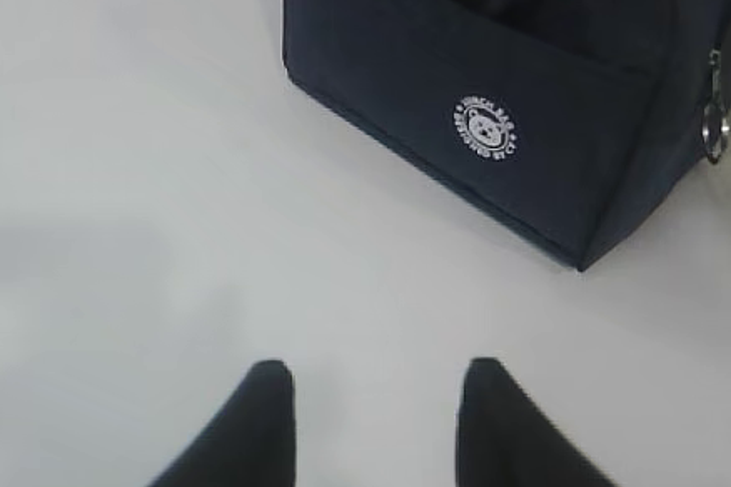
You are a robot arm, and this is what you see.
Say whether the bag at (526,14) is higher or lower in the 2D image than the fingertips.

Higher

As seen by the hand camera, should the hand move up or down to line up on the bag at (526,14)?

Up

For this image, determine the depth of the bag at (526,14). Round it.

Roughly 13 inches

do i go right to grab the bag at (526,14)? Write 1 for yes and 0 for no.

1

